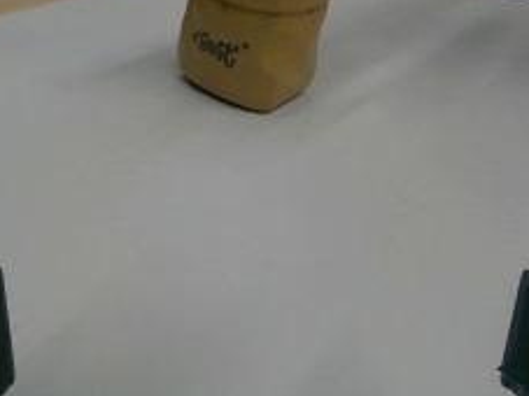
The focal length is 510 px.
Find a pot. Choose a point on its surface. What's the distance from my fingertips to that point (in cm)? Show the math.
Where the fingertips would meet: at (255, 287), depth ≈ 11.4 cm
Pot: at (255, 38), depth ≈ 27.2 cm
Forward = object depth − fingertip depth = 27.2 − 11.4 = 15.8 cm
Right of the fingertips ≈ 1.4 cm
Down from the fingertips ≈ -12.3 cm
Straight-line distance = √(forward² + right² + down²) = √(15.8² + 1.4² + (-12.3)²) = 20.1 cm
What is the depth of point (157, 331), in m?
0.19
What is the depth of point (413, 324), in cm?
19.8
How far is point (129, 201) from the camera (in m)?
0.24
